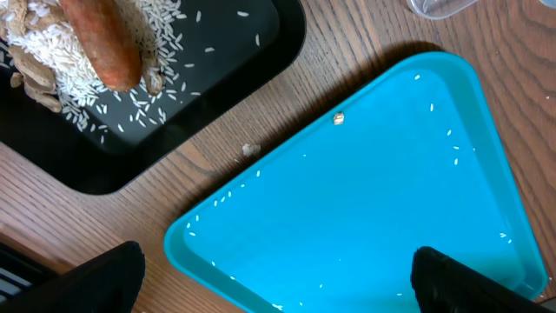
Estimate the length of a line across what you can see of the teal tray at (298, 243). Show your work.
Real size: about 31.6 cm
Edges: (191, 276), (508, 165)
Size in pixels = sqrt((508 - 191)^2 + (276 - 165)^2) = 336 px
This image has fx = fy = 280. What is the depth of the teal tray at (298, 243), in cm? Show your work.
Distance = focal length * real size / size in pixels = 280 * 31.6 / 336 = 26.3 cm
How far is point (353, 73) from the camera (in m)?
0.211
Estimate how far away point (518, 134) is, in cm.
25.6
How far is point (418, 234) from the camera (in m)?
0.304
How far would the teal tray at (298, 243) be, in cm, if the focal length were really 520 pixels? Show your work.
Distance = focal length * real size / size in pixels = 520 * 31.6 / 336 = 48.9 cm
